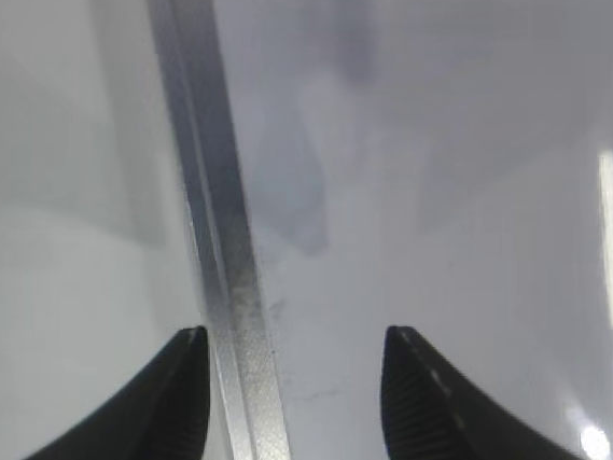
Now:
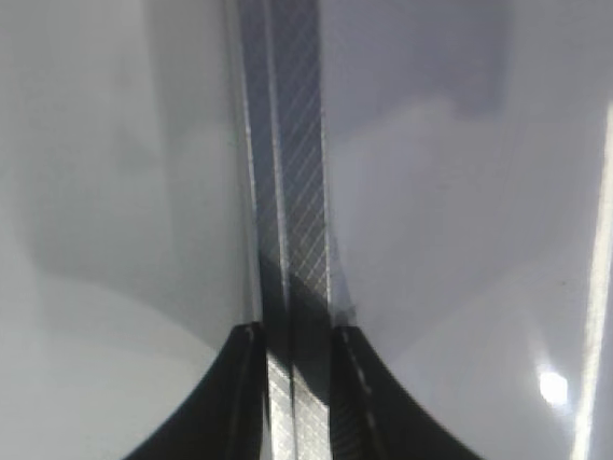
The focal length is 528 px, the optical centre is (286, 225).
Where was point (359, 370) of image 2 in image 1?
on the gripper
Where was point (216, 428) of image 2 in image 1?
on the gripper
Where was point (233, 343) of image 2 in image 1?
on the gripper
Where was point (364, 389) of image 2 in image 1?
on the gripper
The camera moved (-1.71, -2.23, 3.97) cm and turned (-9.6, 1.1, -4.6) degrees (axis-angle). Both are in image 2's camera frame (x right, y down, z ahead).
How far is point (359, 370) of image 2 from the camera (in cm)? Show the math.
In image 1: it moves with the camera, so can't triangulate
Depth by eye ≈ 9.5 cm
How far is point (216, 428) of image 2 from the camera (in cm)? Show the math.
In image 1: it moves with the camera, so can't triangulate
Depth by eye ≈ 7.8 cm
